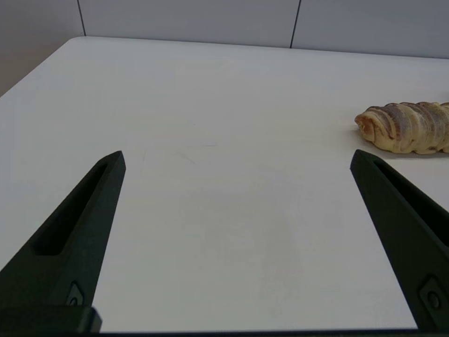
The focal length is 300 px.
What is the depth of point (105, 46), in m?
0.556
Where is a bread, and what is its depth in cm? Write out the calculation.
Pixel: (426, 128)
Edges: (426, 102), (426, 153)
Apparent size = 153 − 102 = 51 px
True size ≈ 5.8 cm
Distance from the camera = focal length × true size / apparent size = 300 × 5.8 / 51 = 34.1 cm
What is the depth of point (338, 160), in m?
0.326
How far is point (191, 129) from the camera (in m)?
0.358
